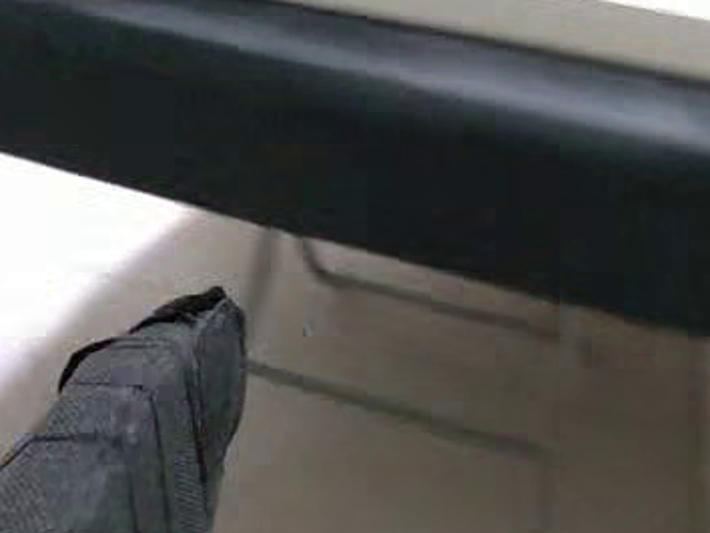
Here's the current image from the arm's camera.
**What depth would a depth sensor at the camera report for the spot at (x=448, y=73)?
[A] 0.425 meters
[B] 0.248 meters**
A

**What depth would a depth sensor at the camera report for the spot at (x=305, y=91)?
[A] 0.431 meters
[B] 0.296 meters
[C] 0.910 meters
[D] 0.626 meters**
A

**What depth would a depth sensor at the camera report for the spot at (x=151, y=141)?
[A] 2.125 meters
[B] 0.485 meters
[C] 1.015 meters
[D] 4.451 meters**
B

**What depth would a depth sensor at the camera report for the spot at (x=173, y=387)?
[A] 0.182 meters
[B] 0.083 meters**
B

